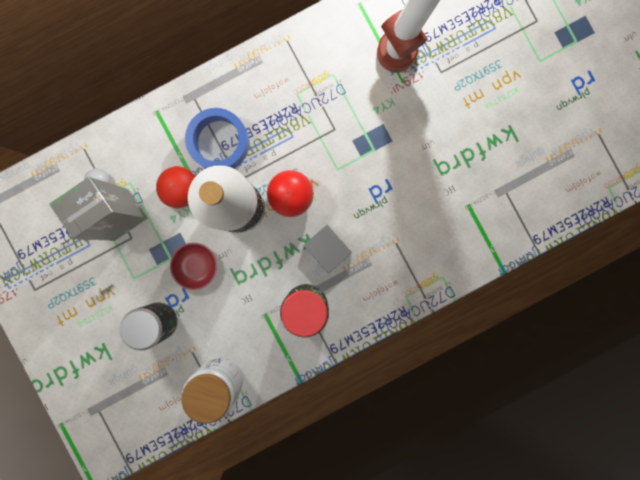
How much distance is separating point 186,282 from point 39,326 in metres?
0.267

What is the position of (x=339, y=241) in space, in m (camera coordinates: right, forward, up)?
(0.033, 1.129, -0.003)

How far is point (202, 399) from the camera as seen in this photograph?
1.002 m

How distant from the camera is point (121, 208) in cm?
101.8

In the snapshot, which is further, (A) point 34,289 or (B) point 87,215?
(A) point 34,289

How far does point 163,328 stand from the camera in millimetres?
1044

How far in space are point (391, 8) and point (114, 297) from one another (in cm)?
69.4

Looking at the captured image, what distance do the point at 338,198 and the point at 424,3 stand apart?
37.2cm

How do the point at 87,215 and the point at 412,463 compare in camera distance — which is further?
the point at 412,463

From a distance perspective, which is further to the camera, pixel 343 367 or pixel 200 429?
pixel 343 367

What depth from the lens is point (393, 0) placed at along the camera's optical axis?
116.0cm

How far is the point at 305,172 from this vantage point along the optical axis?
1.156 metres

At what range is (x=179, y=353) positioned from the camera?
3.777 ft

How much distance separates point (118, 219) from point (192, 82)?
0.955ft

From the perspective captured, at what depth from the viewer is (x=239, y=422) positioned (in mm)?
1962

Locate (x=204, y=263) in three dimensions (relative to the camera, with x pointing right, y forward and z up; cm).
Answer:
(-19.9, 114.9, -4.1)

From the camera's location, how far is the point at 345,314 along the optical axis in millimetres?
1152

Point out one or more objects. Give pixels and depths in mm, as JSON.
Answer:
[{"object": "can", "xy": [148, 326], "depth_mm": 1030}]
